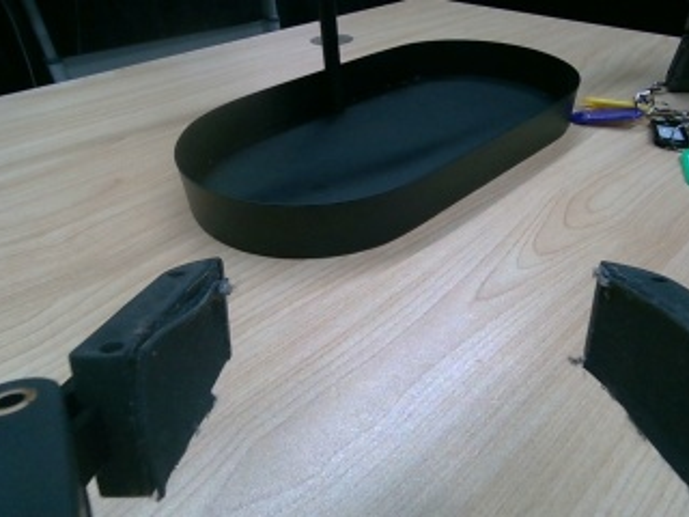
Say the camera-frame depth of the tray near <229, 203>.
22.2 centimeters
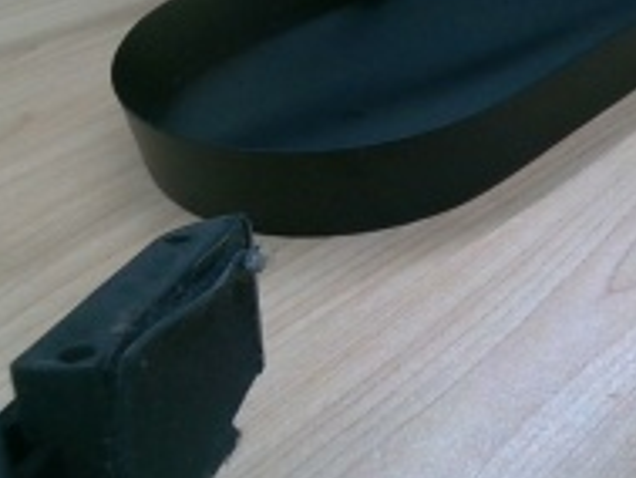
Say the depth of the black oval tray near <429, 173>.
21.1 centimeters
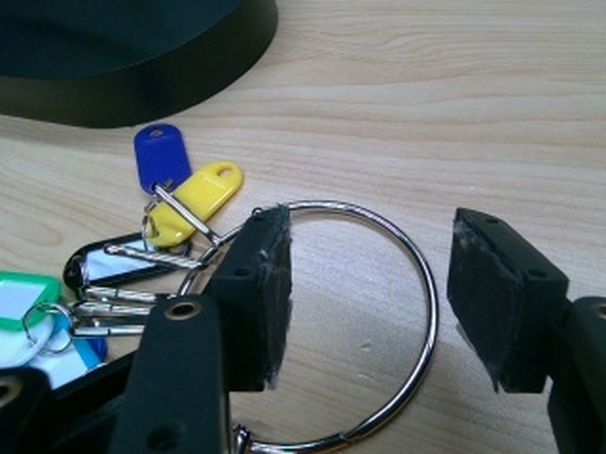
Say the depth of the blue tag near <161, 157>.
18.7 centimeters
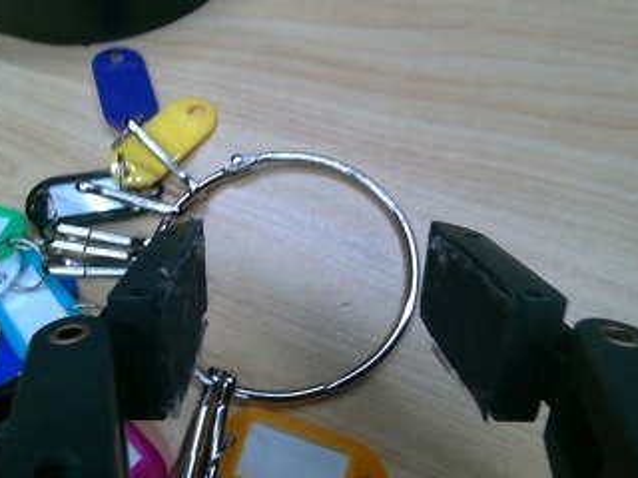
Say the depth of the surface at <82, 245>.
13.5 centimeters
